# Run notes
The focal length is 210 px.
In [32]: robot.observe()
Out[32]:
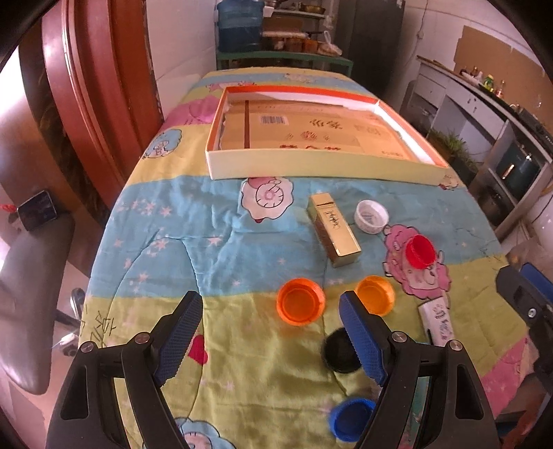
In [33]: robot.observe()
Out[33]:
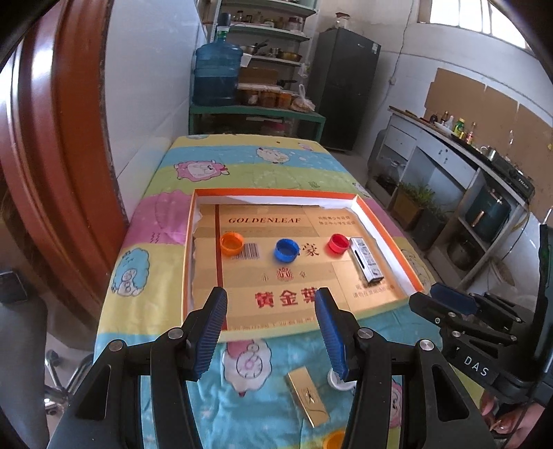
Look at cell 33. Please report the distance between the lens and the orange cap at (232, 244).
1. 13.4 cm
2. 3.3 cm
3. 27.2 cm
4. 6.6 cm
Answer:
3.
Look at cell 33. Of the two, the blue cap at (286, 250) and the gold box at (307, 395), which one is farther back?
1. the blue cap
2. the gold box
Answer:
1.
